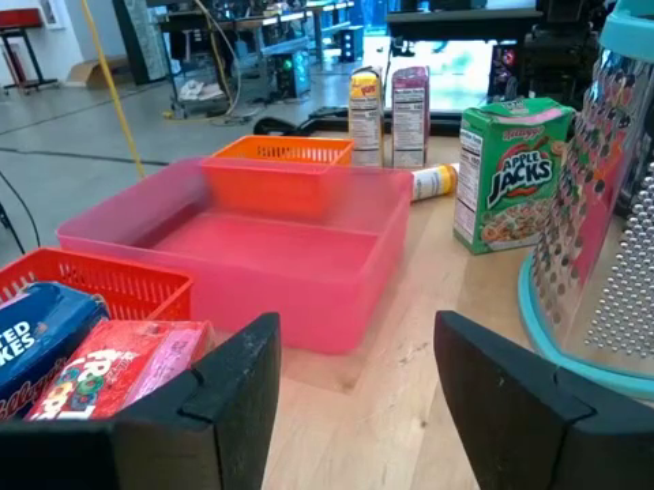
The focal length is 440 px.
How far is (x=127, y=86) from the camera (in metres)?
5.36

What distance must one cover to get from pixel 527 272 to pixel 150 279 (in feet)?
0.93

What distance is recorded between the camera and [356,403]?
10.16 inches

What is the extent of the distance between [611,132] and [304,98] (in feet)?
14.54

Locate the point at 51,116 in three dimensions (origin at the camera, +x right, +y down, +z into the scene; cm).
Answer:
(-291.4, -135.8, 454.4)

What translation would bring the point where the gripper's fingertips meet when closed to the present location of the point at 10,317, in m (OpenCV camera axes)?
(-0.115, 0.005, 0.037)

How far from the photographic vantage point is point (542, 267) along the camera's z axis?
31.3 cm

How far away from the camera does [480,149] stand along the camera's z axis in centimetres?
34.8

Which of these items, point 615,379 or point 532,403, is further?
point 615,379

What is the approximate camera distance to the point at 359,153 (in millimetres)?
549

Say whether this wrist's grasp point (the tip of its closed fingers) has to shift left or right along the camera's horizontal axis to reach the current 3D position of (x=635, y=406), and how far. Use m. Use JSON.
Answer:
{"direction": "right", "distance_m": 0.036}

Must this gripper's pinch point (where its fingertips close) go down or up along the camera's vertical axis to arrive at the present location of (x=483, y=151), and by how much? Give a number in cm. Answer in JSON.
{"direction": "up", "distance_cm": 9.3}

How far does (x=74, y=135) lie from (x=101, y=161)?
98.8cm

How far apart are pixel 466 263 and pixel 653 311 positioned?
0.511 ft

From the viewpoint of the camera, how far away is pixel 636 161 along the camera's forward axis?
0.21 metres

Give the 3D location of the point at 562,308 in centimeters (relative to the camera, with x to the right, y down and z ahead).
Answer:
(14.4, 3.9, 27.3)

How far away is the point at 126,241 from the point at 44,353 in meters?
0.28

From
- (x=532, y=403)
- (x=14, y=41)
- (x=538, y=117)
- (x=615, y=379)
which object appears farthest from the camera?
(x=14, y=41)

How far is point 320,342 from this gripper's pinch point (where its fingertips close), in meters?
0.18

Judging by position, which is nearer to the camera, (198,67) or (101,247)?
(101,247)

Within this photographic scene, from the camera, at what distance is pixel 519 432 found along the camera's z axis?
0.07 m

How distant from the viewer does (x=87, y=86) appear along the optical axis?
5.42 meters

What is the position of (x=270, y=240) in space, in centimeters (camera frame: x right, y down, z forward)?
(-5.7, -0.5, 43.7)

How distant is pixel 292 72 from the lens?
449.5 cm

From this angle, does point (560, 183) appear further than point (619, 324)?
Yes

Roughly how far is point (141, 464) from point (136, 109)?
16.769 ft

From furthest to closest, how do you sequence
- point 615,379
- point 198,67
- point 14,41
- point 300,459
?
point 14,41, point 198,67, point 615,379, point 300,459
